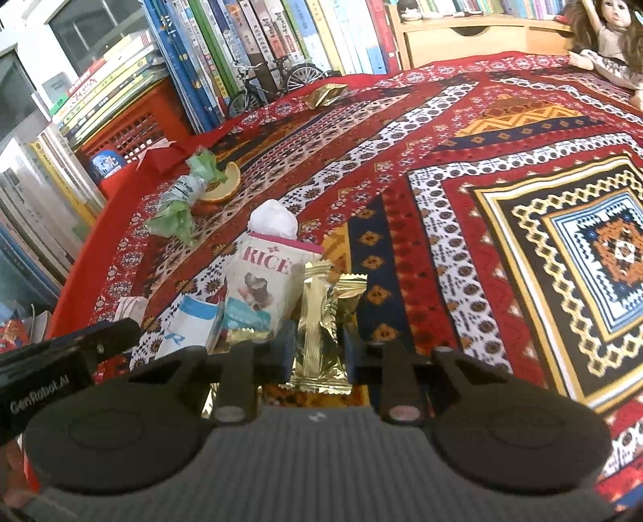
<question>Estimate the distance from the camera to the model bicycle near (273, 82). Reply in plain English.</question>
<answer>Around 16.9 inches.</answer>
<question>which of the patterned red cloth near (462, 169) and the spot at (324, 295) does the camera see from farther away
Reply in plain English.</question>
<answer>It would be the patterned red cloth near (462, 169).</answer>
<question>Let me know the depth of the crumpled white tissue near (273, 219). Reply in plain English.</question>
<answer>I'd say 8.8 inches.</answer>
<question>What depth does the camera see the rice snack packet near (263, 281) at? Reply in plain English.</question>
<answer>Estimated at 7.8 inches.</answer>
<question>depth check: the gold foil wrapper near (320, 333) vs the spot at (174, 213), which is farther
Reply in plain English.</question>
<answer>The spot at (174, 213) sits farther back.</answer>
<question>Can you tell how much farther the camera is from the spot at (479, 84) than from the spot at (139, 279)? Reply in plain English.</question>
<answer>My estimate is 2.2 inches.</answer>
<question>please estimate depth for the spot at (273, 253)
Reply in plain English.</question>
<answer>8.1 inches from the camera.</answer>
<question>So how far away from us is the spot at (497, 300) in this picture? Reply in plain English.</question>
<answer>It's 6.2 inches away.</answer>
